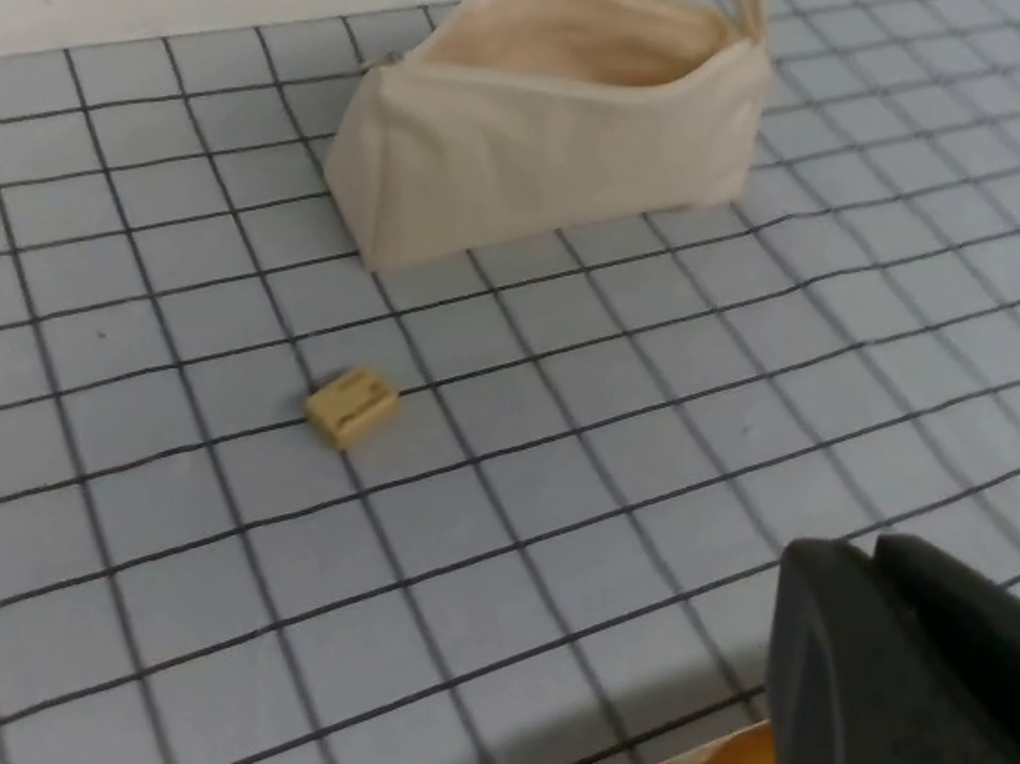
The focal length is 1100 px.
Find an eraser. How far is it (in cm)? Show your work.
Position in the image: (353, 409)
Endpoints: (332, 378), (370, 428)
Span in the image = sqrt((370 - 332)^2 + (428 - 378)^2) = 63 px
Physical span: about 2.7 cm
Depth = focal length * physical span / span in the image = 1100 * 2.7 / 63 = 47.1 cm
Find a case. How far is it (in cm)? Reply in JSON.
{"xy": [559, 120], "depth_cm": 46.4}
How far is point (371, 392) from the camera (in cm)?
45.7
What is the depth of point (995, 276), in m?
0.586
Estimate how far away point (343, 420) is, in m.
0.446
